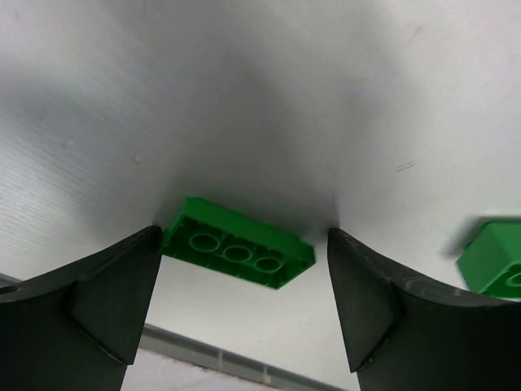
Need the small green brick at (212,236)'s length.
around 0.066m
